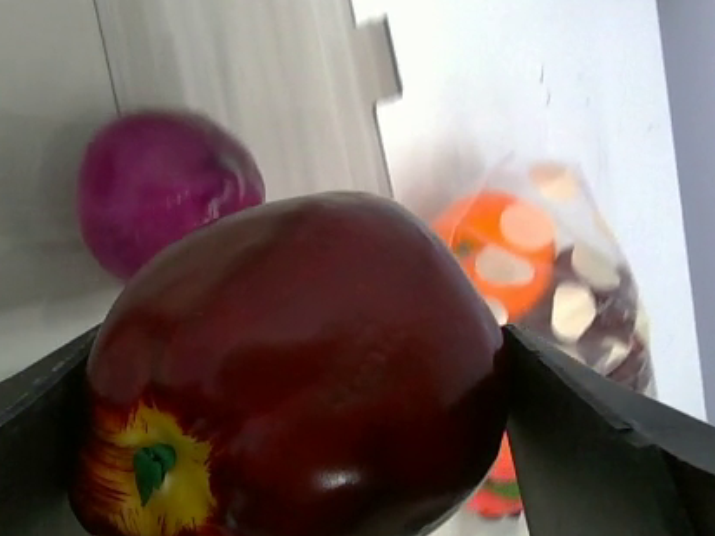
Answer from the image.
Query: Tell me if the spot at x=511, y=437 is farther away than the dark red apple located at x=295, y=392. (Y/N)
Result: Y
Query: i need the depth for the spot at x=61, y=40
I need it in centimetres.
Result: Looks like 28.2 centimetres.
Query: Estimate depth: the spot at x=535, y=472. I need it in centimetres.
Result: It's 12.6 centimetres away.
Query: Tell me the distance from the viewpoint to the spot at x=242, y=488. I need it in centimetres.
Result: That's 8.9 centimetres.
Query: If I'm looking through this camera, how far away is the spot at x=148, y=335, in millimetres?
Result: Depth: 102 millimetres.
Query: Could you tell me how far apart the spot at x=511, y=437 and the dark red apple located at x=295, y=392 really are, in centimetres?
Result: They're about 6.5 centimetres apart.
